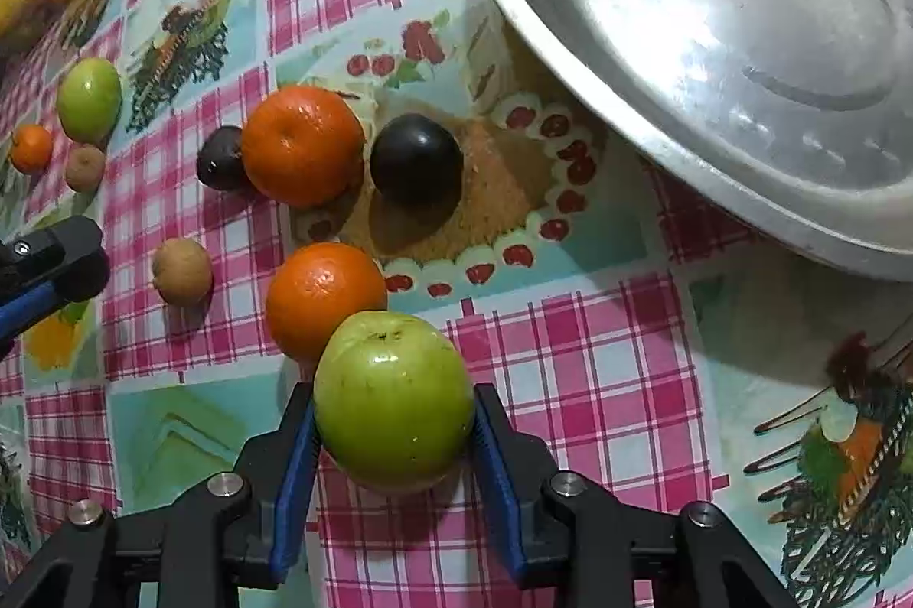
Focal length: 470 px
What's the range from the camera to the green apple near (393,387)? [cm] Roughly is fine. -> 9
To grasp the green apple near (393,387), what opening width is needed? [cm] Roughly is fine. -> 4
